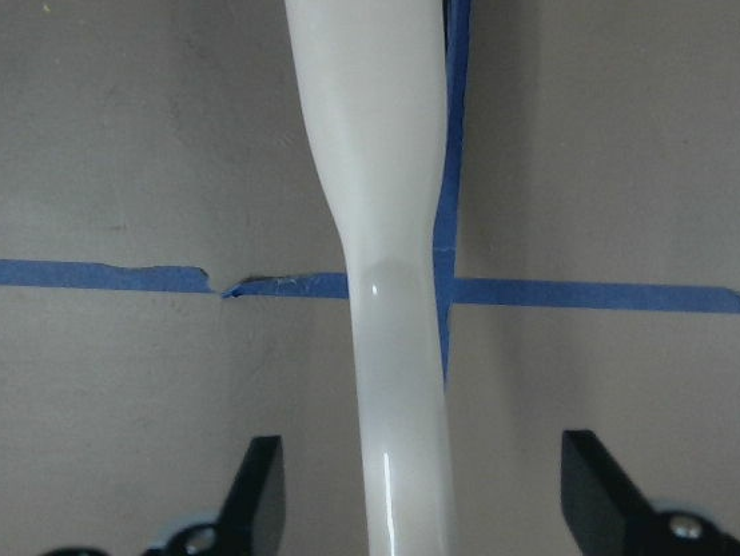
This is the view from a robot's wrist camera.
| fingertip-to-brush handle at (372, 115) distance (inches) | 4 |
